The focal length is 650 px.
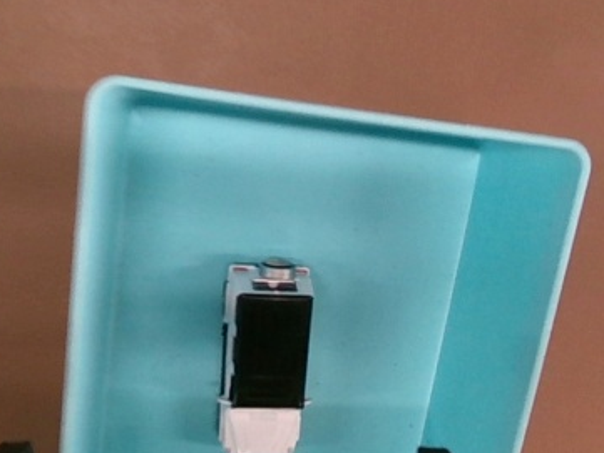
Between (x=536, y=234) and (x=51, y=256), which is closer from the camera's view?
(x=536, y=234)

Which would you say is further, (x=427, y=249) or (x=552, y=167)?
(x=427, y=249)

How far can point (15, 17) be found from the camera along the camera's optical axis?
1.162ft

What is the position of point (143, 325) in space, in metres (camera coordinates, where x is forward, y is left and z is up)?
(0.405, 0.101, -0.062)

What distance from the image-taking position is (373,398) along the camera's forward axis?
1.458 feet

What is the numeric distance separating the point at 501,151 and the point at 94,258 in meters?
0.242

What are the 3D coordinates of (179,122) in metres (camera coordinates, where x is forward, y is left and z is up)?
(0.380, 0.072, 0.061)

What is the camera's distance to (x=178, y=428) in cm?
42.6

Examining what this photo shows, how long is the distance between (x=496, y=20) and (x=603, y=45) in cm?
7.4

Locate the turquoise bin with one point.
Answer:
(104,325)

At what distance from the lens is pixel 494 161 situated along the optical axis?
401 millimetres

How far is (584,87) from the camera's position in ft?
1.382

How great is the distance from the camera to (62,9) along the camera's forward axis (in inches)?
14.07

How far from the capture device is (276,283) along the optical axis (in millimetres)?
372

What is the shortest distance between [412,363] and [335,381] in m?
0.054

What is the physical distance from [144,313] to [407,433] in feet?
0.661

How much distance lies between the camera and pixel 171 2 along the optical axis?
1.203 feet

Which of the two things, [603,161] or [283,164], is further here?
[603,161]
